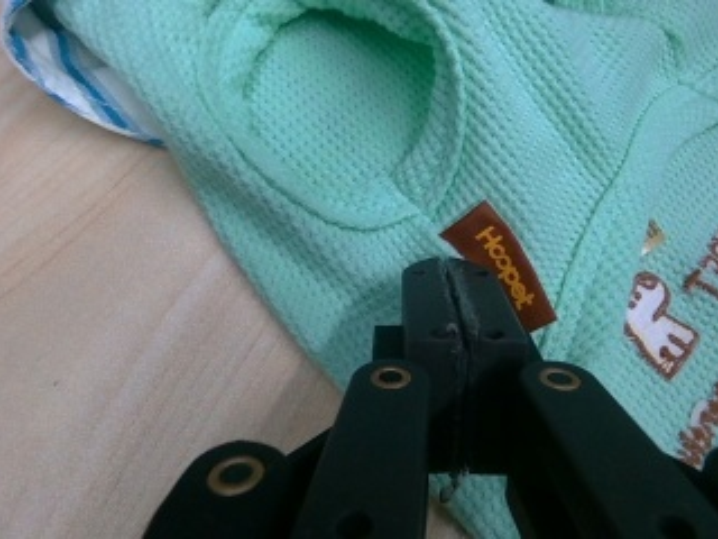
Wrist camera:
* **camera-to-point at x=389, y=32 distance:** 0.12 metres
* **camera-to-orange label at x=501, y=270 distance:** 0.10 metres
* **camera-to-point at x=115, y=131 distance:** 0.13 metres
